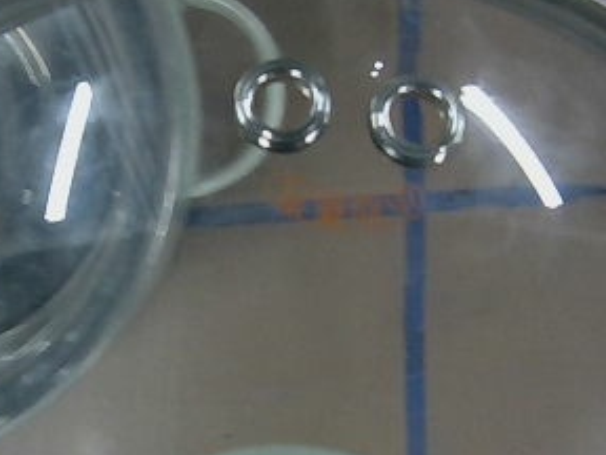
the spot at pixel [93, 451] z distance from camera (cm) = 41.6
nearest pick (the spot at pixel [436, 129], the spot at pixel [438, 388]) = spot at pixel [436, 129]
distance between the spot at pixel [421, 430] and the spot at pixel [341, 386] (cm) = 4.3
the spot at pixel [487, 426] depth value (cm) = 46.2
the spot at pixel [188, 340] distance from lens (cm) = 44.5
